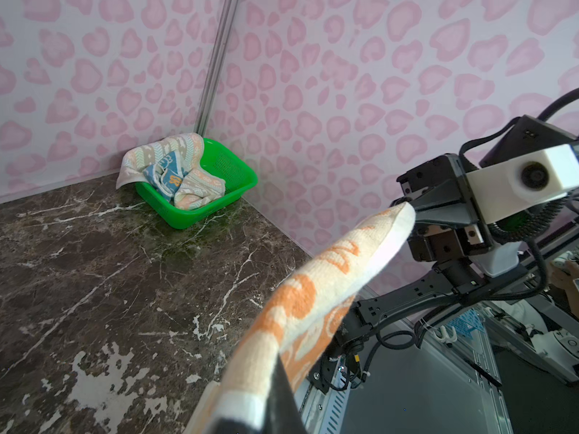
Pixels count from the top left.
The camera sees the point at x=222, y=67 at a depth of 820 mm.
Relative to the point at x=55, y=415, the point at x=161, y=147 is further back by 379 mm.
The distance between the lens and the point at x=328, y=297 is 120 mm.
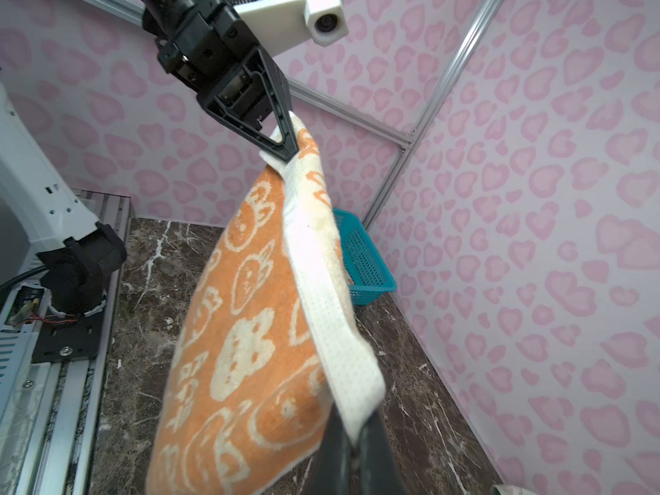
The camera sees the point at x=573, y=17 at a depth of 575 mm.
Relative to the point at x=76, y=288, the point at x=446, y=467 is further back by 125 mm.
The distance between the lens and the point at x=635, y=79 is 484 mm.
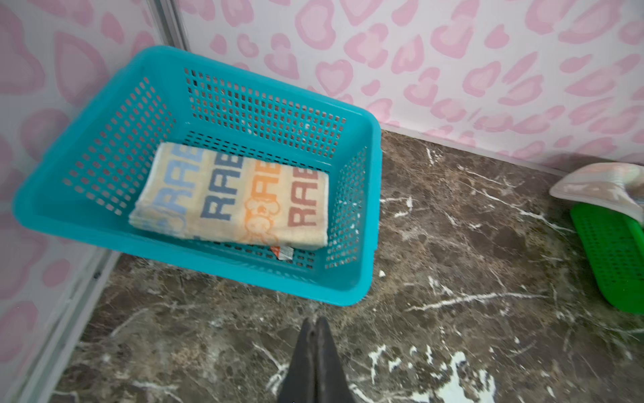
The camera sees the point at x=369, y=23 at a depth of 359 mm.
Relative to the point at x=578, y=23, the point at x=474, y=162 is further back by 166 mm.
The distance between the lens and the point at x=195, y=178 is 335 mm.
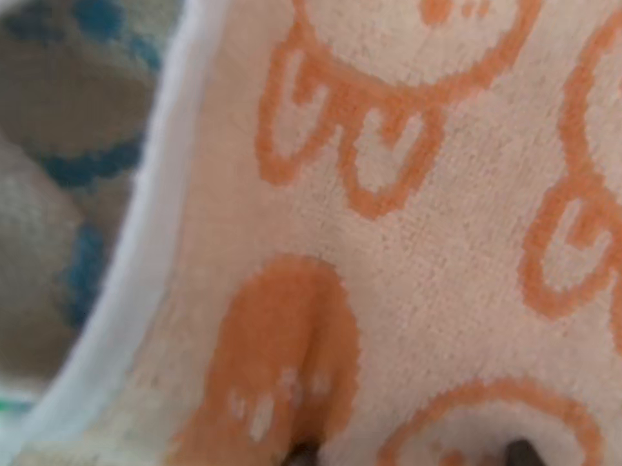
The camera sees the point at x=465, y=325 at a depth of 76 mm.
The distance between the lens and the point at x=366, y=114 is 76 mm.
